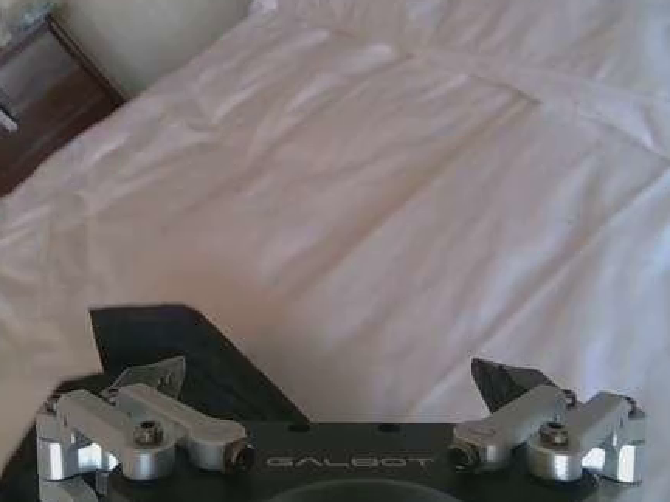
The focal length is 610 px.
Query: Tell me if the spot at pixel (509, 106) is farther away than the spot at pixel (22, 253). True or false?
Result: false
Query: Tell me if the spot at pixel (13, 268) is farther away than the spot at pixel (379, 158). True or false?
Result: true
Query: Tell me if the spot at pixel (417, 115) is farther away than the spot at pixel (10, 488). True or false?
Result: true
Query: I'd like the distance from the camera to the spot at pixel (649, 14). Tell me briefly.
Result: Roughly 47.6cm from the viewpoint.
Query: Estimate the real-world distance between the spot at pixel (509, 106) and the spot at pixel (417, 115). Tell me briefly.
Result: Roughly 11.2cm in a straight line.
